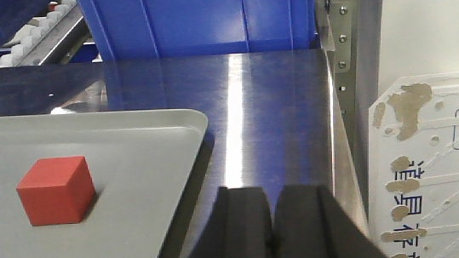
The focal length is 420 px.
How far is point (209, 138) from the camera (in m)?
0.403
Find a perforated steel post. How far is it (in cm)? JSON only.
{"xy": [342, 5], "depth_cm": 70.3}
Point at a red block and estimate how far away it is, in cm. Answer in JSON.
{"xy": [56, 188], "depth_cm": 29.3}
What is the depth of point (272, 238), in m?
0.091
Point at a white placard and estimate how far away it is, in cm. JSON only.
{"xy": [438, 179], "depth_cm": 92.3}
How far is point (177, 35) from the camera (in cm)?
61.4
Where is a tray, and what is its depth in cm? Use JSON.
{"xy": [129, 157], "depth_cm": 37.7}
